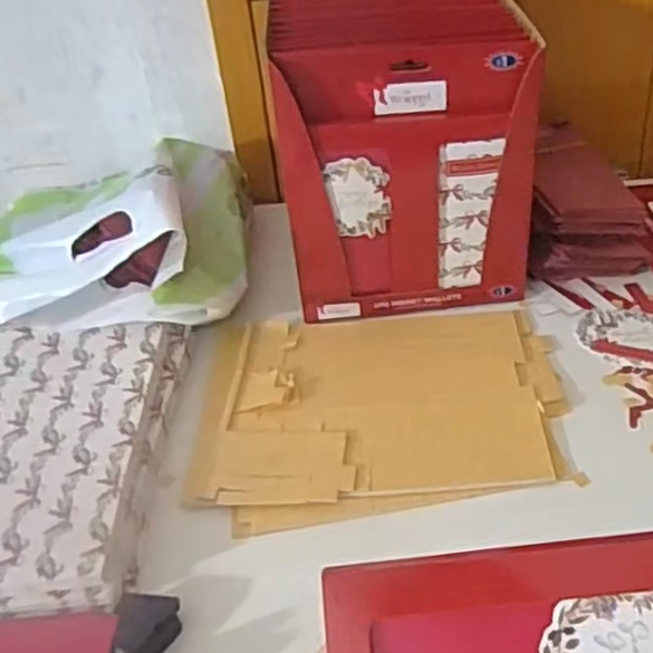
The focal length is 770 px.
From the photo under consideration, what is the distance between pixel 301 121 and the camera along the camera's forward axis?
575mm

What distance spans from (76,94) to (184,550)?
51.8 cm

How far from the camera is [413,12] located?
2.037 feet

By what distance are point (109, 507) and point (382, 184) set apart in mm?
302

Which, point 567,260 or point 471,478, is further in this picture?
point 567,260

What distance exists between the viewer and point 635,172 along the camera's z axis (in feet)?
2.823

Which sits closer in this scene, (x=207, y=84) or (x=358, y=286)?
(x=358, y=286)

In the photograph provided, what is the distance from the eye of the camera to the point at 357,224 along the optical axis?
626 mm

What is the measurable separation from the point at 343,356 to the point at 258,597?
0.705 feet

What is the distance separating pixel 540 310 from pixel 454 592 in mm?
392

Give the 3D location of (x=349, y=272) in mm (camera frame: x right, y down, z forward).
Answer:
(22, -46, 654)

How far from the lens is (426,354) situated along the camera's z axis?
2.118 feet

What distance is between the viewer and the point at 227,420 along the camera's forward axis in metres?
0.604

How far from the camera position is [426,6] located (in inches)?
24.95

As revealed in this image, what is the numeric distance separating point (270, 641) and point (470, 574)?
7.48 inches

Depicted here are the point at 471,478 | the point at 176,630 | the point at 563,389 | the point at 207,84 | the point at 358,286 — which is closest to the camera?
the point at 176,630

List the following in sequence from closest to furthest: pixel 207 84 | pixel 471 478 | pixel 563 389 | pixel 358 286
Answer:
pixel 471 478
pixel 563 389
pixel 358 286
pixel 207 84

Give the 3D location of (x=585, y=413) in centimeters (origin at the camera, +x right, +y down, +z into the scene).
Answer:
(20.3, 6.8, 57.7)

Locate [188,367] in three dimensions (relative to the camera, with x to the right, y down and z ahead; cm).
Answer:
(-11.1, 3.3, 66.2)

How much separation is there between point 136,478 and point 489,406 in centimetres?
26.0

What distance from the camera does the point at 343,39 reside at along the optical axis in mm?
563

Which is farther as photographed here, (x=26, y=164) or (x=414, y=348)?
(x=26, y=164)

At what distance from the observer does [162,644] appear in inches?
18.83
